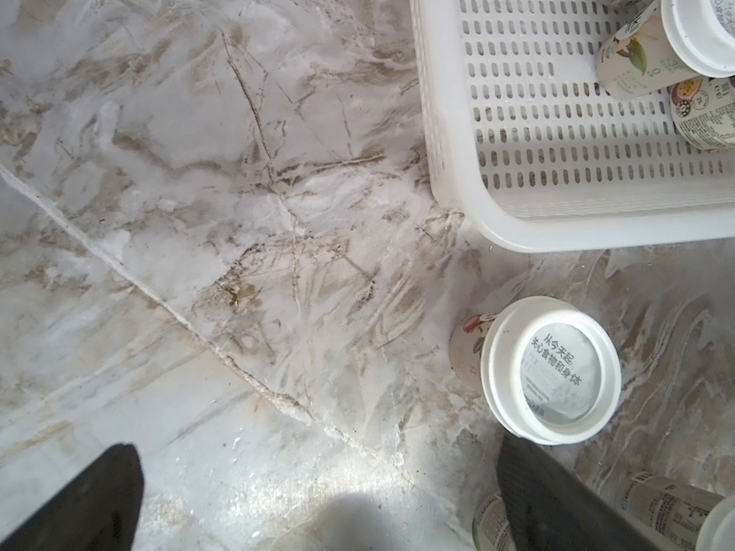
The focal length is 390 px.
The basket at [566, 167] is the destination. Which way should the Chobani cup at [710, 24] be pushed: left or right?
=> left
To be centred horizontally in the shot, must the white yogurt cup at [550, 374] move to the right or to the left?
=> left
Does the white yogurt cup at [550, 374] measure under 40 mm across?
=> no
With respect to the picture, does the white yogurt cup at [550, 374] head down or up to reach the Chobani cup at [710, 24]?
=> up
To be placed on the basket at [566, 167], does the Chobani cup at [710, 24] have to go down or up in the frame?
=> down
